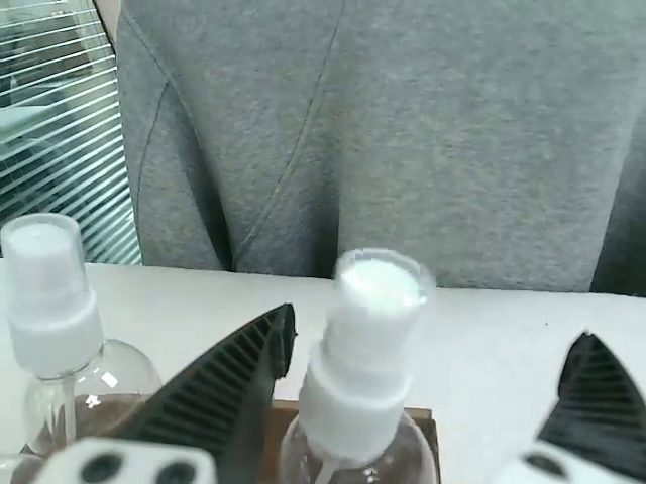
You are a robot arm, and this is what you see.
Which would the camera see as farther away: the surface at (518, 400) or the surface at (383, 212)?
the surface at (383, 212)
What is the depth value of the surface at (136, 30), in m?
0.308 m
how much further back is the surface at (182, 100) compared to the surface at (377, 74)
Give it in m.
0.069 m
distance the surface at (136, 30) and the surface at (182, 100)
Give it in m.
0.051 m
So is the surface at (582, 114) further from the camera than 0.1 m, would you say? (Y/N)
Y
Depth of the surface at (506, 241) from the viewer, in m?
0.284 m
